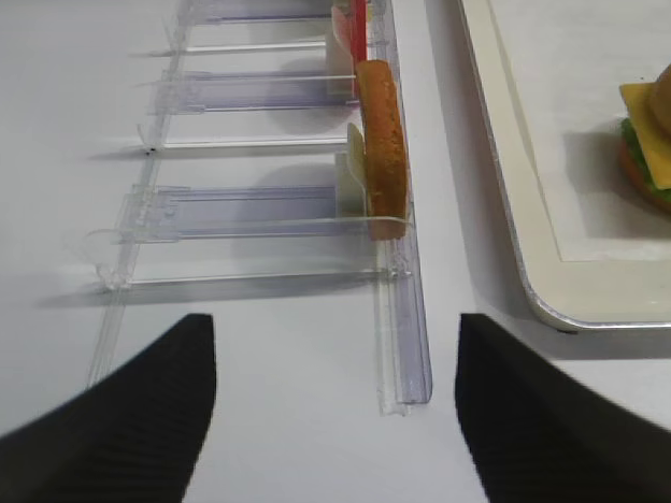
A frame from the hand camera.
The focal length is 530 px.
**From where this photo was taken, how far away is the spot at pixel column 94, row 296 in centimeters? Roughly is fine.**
The spot at pixel column 94, row 296 sits about 32 cm away.

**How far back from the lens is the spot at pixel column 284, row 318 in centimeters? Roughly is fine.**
Approximately 31 cm.

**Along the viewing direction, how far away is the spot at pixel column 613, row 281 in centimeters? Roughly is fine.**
The camera is 31 cm from the spot at pixel column 613, row 281.

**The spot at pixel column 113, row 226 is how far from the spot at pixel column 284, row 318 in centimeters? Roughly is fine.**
Around 13 cm, point to point.

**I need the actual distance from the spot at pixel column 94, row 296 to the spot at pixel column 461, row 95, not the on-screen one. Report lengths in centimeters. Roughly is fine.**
I get 29 cm.

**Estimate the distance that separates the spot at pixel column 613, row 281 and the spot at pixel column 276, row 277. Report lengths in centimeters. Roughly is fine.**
~20 cm

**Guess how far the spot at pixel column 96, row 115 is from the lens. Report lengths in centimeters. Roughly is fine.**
About 39 cm.

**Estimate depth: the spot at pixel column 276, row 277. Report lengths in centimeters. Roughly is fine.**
The camera is 33 cm from the spot at pixel column 276, row 277.

